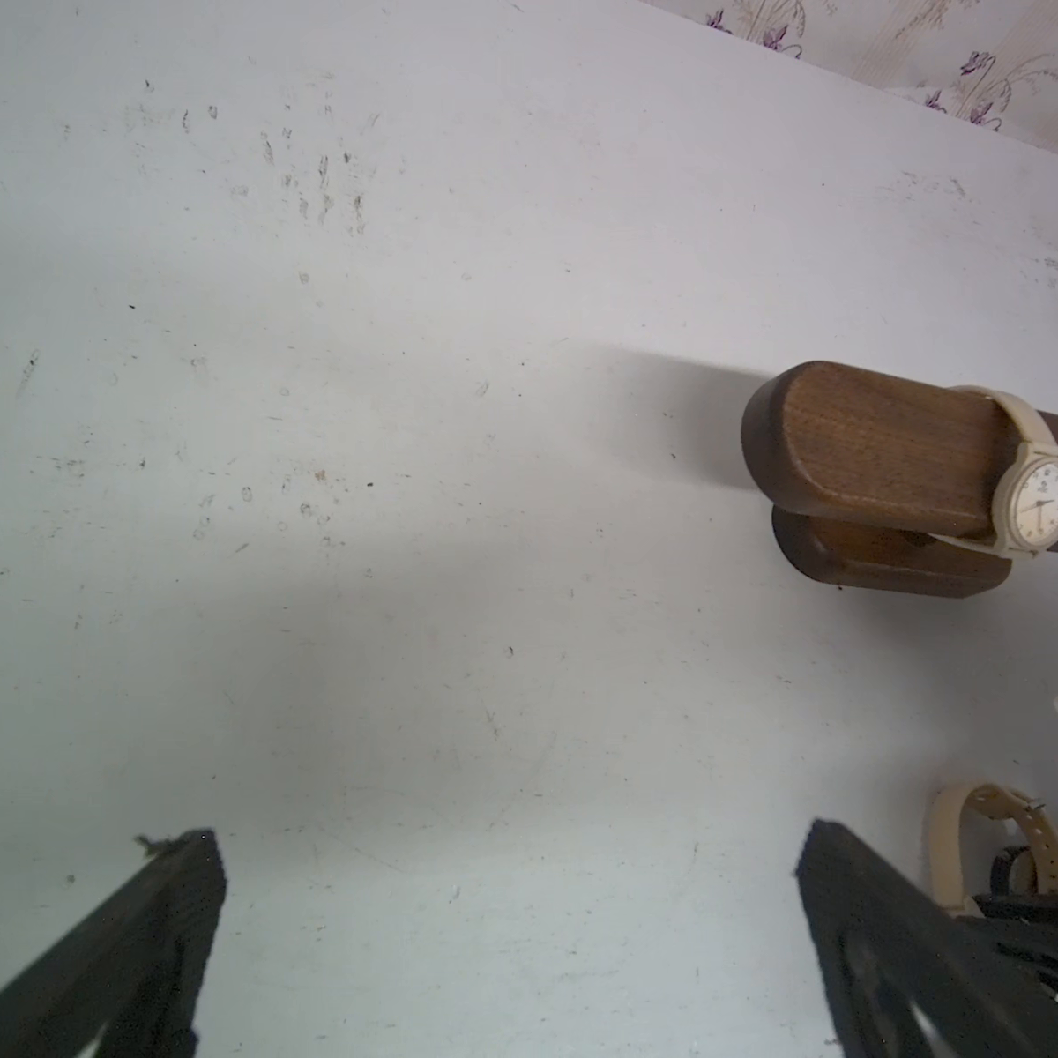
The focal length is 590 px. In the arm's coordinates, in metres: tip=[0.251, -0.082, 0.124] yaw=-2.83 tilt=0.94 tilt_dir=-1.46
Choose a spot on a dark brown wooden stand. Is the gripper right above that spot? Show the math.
Dark brown wooden stand: at (881, 457)
Going straight down, the gripper lands at: (423, 842)
Gap right in the picture ≈ 0.138 m
Gap up in the picture ≈ 0.110 m
Picture right, in the arm's axes = (cos(yaw), sin(yaw)) = (cos(-2.83), sin(-2.83)) = (-0.952, -0.307)
Picture up, in the arm's axes = (-sin(yaw), cos(yaw)) = (0.307, -0.952)
Move = gap right · picture right + gap up · picture up = 0.138 · (-0.952, -0.307) + 0.110 · (0.307, -0.952) = (-0.098, -0.147) m
New position = tip + move = (0.251, -0.082) + (-0.098, -0.147) = (0.153, -0.229) m
Length of the move = √((-0.098)² + (-0.147)²) = 0.177 m
Lined up (within 0.02 m)? 0.177 ≥ 0.02, so no
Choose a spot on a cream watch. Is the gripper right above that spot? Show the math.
Cream watch: at (1033, 504)
Going straight down, the gripper lands at: (423, 842)
Gap right in the picture ≈ 0.197 m
Gap up in the picture ≈ 0.098 m
Picture right, in the arm's axes = (cos(yaw), sin(yaw)) = (cos(-2.83), sin(-2.83)) = (-0.952, -0.307)
Picture up, in the arm's axes = (-sin(yaw), cos(yaw)) = (0.307, -0.952)
Move = gap right · picture right + gap up · picture up = 0.197 · (-0.952, -0.307) + 0.098 · (0.307, -0.952) = (-0.157, -0.154) m
New position = tip + move = (0.251, -0.082) + (-0.157, -0.154) = (0.094, -0.236) m
Length of the move = √((-0.157)² + (-0.154)²) = 0.220 m
Lined up (within 0.02 m)? 0.220 ≥ 0.02, so no
